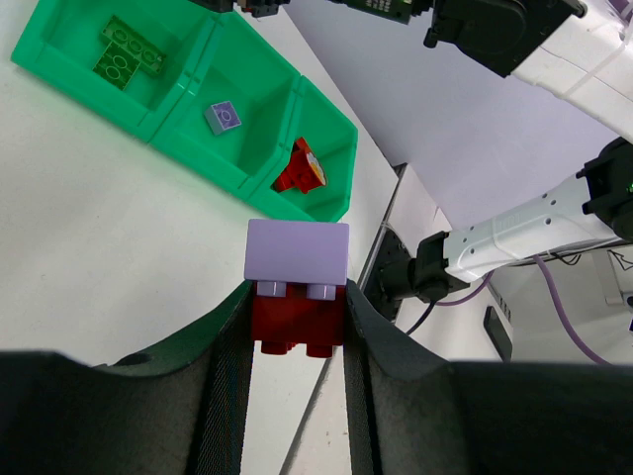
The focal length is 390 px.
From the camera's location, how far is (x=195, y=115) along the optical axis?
456 mm

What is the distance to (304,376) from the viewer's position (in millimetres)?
491

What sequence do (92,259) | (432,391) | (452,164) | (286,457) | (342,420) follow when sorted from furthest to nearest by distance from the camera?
(452,164), (342,420), (286,457), (92,259), (432,391)

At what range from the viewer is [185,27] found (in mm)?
443

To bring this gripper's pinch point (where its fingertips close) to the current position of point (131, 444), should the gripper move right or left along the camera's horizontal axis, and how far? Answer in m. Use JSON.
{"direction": "left", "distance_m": 0.020}

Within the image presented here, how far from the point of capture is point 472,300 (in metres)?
0.921

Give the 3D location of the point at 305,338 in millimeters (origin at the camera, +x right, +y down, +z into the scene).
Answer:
(-3, 31, 120)

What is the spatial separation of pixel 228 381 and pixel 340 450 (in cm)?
47.3

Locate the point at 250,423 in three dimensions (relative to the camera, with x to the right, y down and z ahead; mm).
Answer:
(-70, 200, 422)

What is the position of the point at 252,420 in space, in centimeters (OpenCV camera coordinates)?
(-6.9, 19.8, 42.4)

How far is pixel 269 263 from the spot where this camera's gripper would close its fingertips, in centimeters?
3.6

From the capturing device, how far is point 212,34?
399 mm

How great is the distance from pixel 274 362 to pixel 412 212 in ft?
1.492

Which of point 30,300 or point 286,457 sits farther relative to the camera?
point 286,457

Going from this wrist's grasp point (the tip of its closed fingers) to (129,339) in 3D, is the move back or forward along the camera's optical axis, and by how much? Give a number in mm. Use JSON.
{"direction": "forward", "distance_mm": 202}

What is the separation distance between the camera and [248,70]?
1.602ft

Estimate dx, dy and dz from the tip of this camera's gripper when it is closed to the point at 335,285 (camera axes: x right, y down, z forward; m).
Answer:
(0.012, -0.004, -0.032)

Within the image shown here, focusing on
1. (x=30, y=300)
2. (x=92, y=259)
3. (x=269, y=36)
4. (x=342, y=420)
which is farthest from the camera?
(x=269, y=36)

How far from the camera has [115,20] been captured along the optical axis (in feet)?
1.291

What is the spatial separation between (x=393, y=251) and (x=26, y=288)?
0.532 metres

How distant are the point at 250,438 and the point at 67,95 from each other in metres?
0.392

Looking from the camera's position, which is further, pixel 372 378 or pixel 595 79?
pixel 595 79

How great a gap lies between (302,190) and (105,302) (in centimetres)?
28.0

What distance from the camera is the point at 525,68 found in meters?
0.279

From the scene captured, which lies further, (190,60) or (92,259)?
(190,60)

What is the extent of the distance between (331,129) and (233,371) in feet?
1.630

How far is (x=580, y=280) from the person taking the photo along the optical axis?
1.006m
